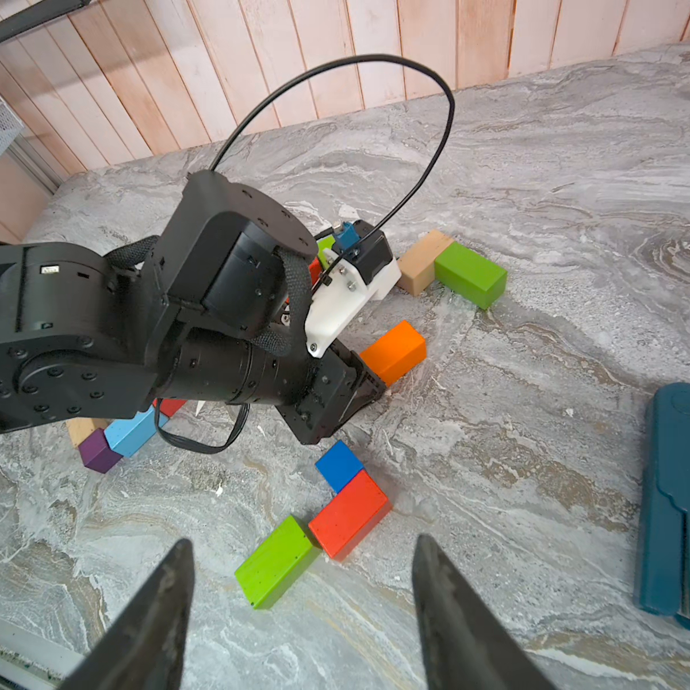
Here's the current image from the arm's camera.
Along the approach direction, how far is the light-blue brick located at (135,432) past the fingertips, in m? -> Close to 0.262 m.
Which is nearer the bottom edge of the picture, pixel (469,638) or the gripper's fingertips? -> Pixel (469,638) is nearer the bottom of the picture than the gripper's fingertips.
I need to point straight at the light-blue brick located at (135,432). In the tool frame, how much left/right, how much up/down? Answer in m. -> The gripper should go 0.184 m left and 0.176 m down.
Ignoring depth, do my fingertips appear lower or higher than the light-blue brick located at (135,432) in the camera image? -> The fingertips are lower in the camera image.
